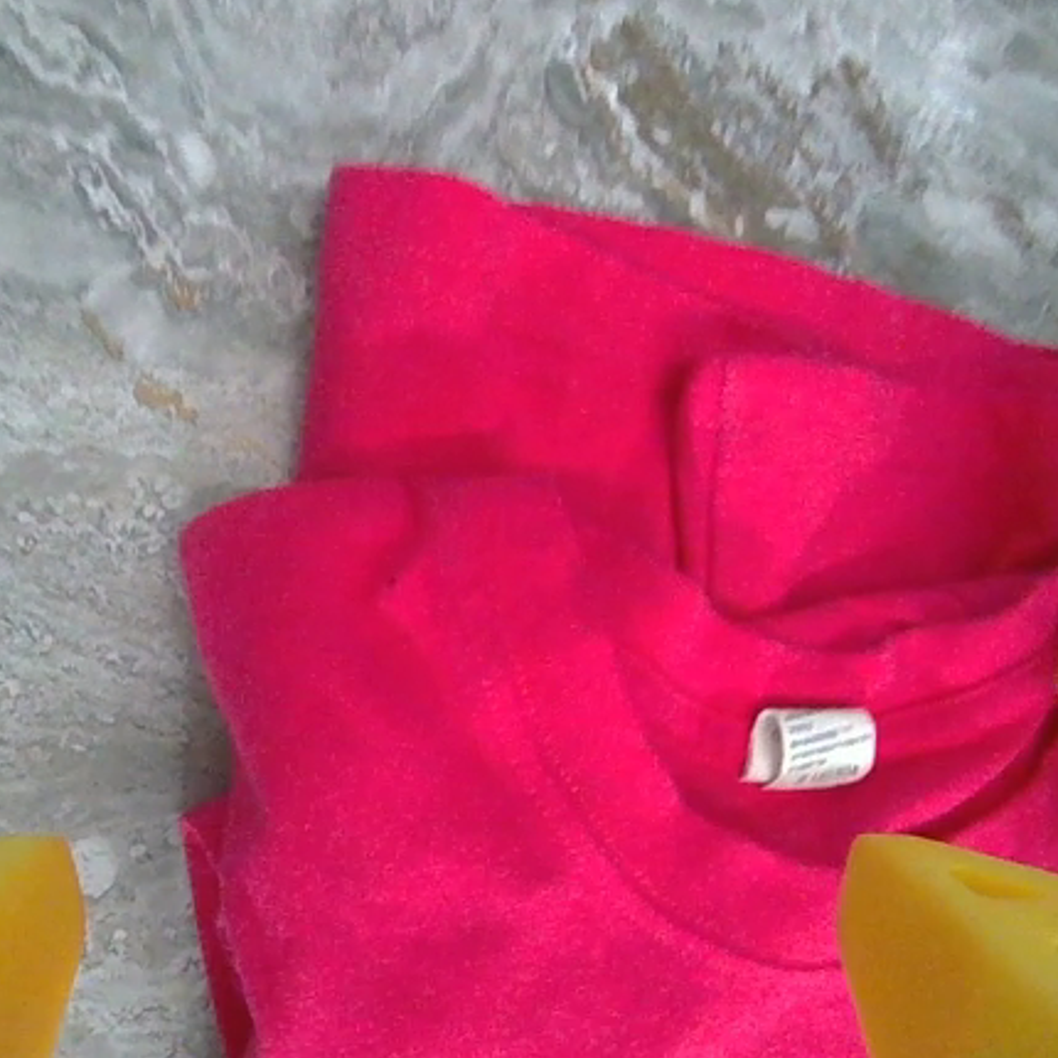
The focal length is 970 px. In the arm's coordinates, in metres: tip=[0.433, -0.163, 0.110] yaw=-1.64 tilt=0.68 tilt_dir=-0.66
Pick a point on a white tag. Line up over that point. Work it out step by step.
White tag: at (808, 746)
Where the gripper would land: (301, 794)
Offset right in the picture: about 0.107 m
Offset up in the picture: about 0.000 m
Picture right, in the arm's axes = (cos(yaw), sin(yaw)) = (cos(-1.64), sin(-1.64)) = (-0.069, -0.998)
Picture up, in the arm's axes = (-sin(yaw), cos(yaw)) = (0.998, -0.069)
Move = offset right * picture right + offset up * picture up = 0.107 * (-0.069, -0.998) + 0.000 * (0.998, -0.069) = (-0.007, -0.107) m
New position = tip + move = (0.433, -0.163) + (-0.007, -0.107) = (0.426, -0.270) m
Length of the move = sqrt((-0.007)^2 + (-0.107)^2) = 0.107 m
Already lined up (within 0.02 m)? 0.107 >= 0.02, so no
